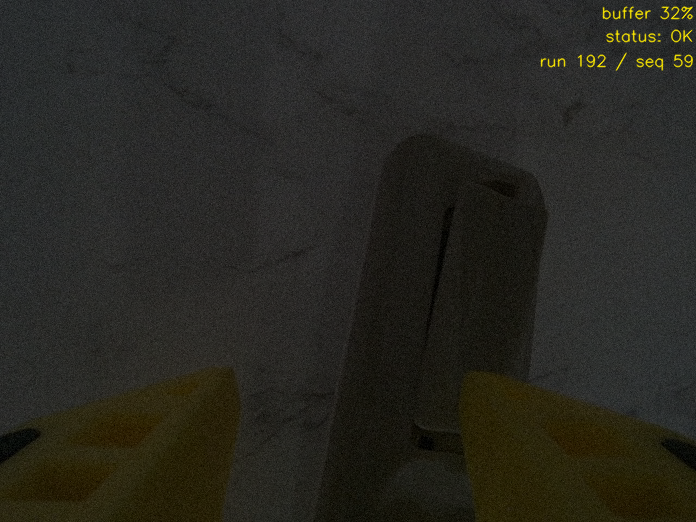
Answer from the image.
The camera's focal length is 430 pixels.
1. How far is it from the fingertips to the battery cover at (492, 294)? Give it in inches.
About 1.6 in.
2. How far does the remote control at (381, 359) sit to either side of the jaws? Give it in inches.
0.3 in to the right or so.
